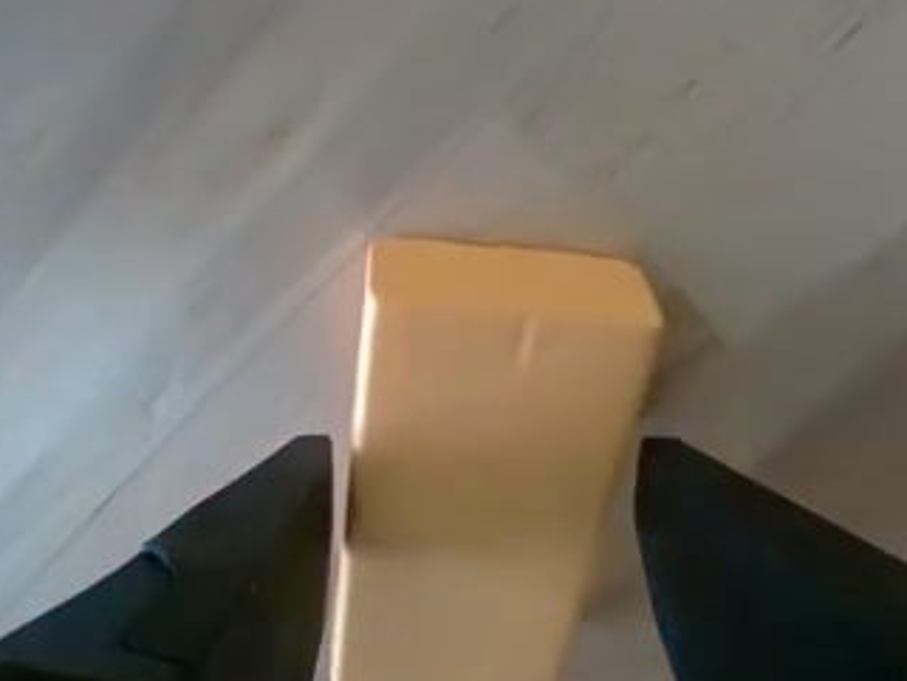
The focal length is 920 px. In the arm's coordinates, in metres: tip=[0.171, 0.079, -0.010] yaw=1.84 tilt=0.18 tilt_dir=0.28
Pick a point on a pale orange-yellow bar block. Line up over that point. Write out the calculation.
Pale orange-yellow bar block: at (490, 445)
Going straight down, the gripper lands at: (500, 484)
Error right in the image ≈ -0.002 m
Error up in the image ≈ 0.011 m
Image right, in the arm's axes = (cos(yaw), sin(yaw)) = (cos(1.84), sin(1.84)) = (-0.266, 0.964)
Image up, in the arm's axes = (-sin(yaw), cos(yaw)) = (-0.964, -0.266)
Move = error right × image right + error up × image up = -0.002 × (-0.266, 0.964) + 0.011 × (-0.964, -0.266) = (-0.010, -0.005) m
New position = tip + move = (0.171, 0.079) + (-0.010, -0.005) = (0.161, 0.074) m
Distance to move = √((-0.010)² + (-0.005)²) = 0.011 m
Lined up to begin with (within 0.02 m)? 0.011 < 0.02, so yes
